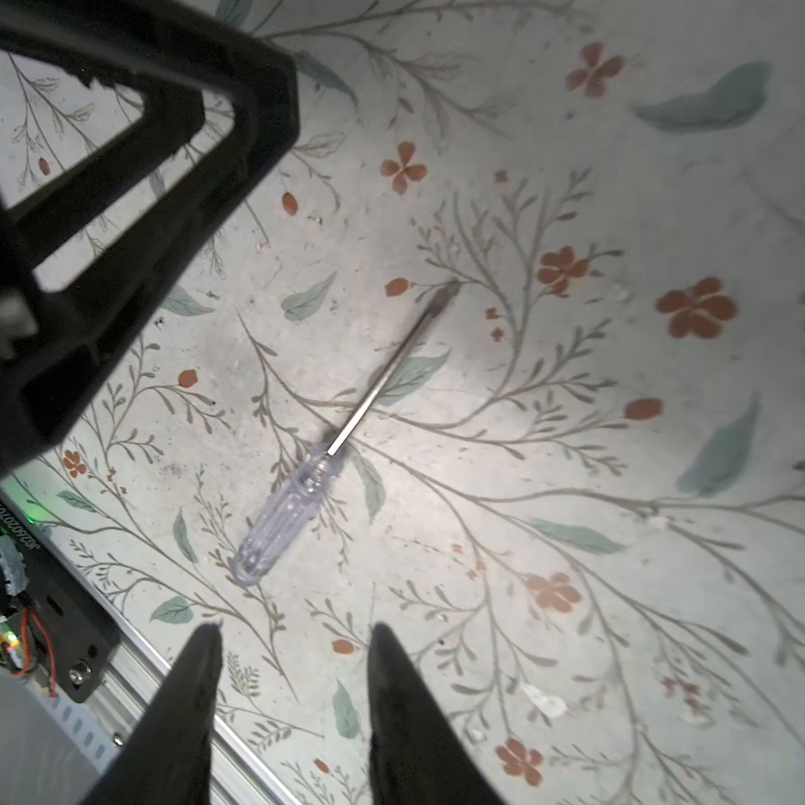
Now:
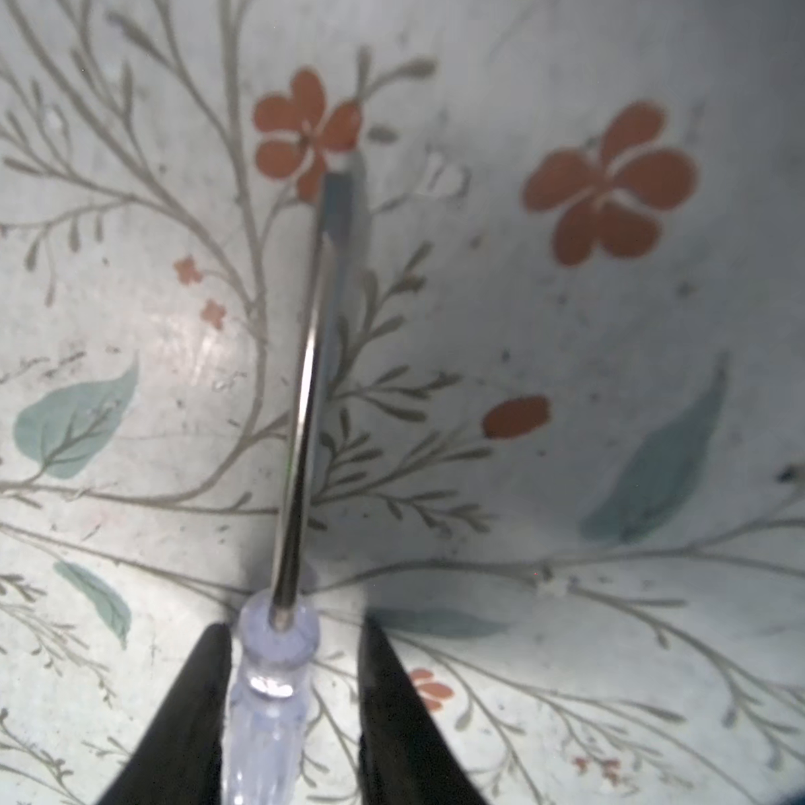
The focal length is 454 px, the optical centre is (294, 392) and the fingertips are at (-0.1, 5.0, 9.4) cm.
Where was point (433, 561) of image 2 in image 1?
[583, 490]
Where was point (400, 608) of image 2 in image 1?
[557, 522]
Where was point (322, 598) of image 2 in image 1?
[508, 506]
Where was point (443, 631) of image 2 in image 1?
[581, 544]
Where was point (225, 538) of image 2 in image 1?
[462, 455]
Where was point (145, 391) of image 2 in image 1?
[448, 365]
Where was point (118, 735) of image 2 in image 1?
[333, 598]
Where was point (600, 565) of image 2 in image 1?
[688, 510]
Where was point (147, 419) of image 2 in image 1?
[443, 380]
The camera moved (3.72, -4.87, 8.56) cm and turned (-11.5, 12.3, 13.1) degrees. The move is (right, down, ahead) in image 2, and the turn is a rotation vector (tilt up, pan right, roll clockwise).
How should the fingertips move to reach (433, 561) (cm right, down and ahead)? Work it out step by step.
Match in image 1: (583, 490)
Lens distortion: small
Without the rotation = (583, 490) rotated by (11.5, -12.3, -13.1) degrees = (462, 343)
Parallax in y = 343 - 561 = -218 px
Pixels from centre = 343 - 392 = -49 px
Depth = (focal length * move down - pixels from centre * move ahead) / parallax = (454 * (-4.87) - (-49) * 8.56) / (-218) = (-2210.98 - (-419.44)) / (-218) = -1791.54 / (-218) = 8.2 cm
Right of the camera: about 2.5 cm
Down from the camera: about 2.9 cm
Offset = (right, down, depth) - fingertips = (2.5, 2.9, 8.2) - (-0.1, 5.0, 9.4) = (2.6, -2.1, -1.2) cm
If I closed now, would that point be between the fingertips? no
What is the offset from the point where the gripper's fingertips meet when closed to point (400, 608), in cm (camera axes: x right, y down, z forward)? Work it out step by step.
Match in image 1: (557, 522)
Lens distortion: small
Without the rotation = (557, 522) rotated by (11.5, -12.3, -13.1) degrees = (445, 376)
Parallax in y = 376 - 608 = -232 px
Pixels from centre = 376 - 392 = -16 px
Depth = (focal length * move down - pixels from centre * move ahead) / parallax = (454 * (-4.87) - (-16) * 8.56) / (-232) = (-2210.98 - (-136.96)) / (-232) = -2074.02 / (-232) = 8.9 cm
Right of the camera: about 2.1 cm
Down from the camera: about 4.0 cm
Offset = (right, down, depth) - fingertips = (2.1, 4.0, 8.9) - (-0.1, 5.0, 9.4) = (2.2, -1.0, -0.5) cm
If I closed now, would that point be between the fingertips? maybe
